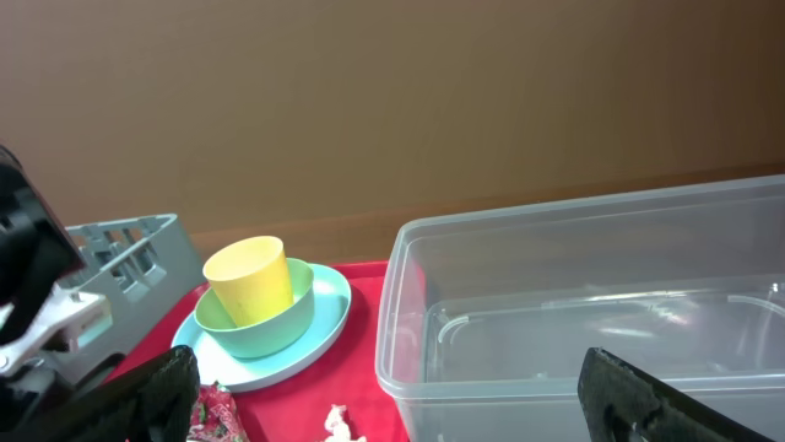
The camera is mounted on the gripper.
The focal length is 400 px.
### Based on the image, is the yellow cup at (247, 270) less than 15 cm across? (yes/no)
Yes.

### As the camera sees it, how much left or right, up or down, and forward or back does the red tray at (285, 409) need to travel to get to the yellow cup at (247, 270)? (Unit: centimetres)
Left by 4.3 cm, then up by 10.7 cm, then forward by 3.7 cm.

